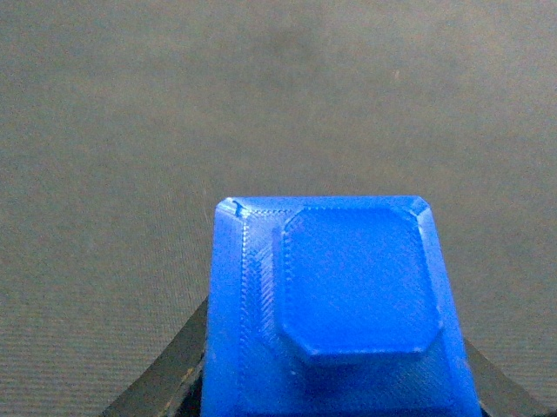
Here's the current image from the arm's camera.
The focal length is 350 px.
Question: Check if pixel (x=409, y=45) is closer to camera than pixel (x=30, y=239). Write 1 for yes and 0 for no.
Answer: 0

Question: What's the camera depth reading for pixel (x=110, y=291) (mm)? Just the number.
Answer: 210

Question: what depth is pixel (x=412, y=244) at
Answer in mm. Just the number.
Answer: 67

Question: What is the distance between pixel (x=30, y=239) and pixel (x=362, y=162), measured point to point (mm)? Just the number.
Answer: 249

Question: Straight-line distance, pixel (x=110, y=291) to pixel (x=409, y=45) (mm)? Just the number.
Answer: 410

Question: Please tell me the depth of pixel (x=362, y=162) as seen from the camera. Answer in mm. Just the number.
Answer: 300

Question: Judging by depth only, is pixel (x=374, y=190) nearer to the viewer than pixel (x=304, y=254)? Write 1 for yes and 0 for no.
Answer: 0

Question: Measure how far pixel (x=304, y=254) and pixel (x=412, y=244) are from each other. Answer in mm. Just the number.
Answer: 21

